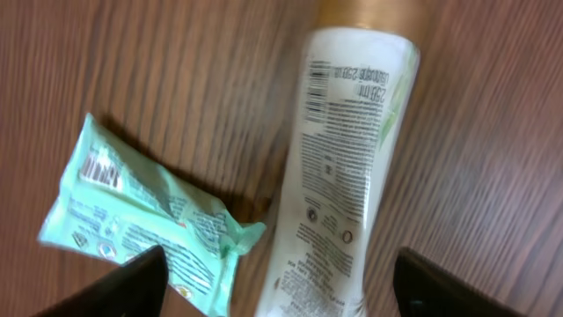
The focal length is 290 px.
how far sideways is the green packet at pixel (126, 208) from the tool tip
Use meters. left: 0.089 m
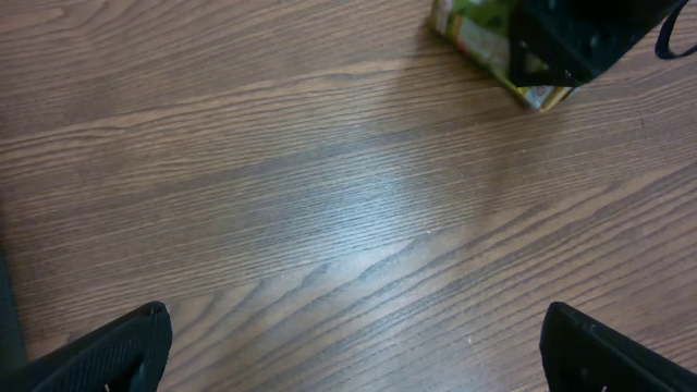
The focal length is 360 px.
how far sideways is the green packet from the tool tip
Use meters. right: 0.099 m
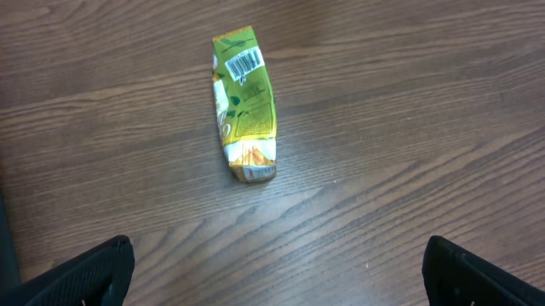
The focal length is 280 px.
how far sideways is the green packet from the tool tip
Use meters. left: 0.026 m
